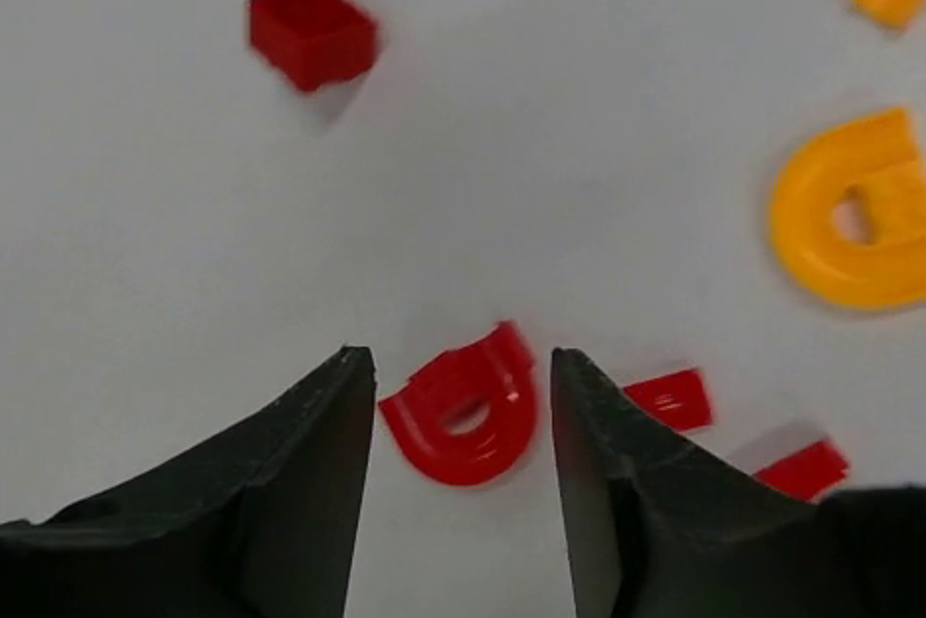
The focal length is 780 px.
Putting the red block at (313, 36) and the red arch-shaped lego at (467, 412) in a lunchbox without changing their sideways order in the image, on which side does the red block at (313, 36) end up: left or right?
Left.
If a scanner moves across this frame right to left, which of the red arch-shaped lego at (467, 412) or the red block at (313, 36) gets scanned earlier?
The red arch-shaped lego.
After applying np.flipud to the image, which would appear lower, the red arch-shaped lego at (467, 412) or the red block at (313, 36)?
The red block.
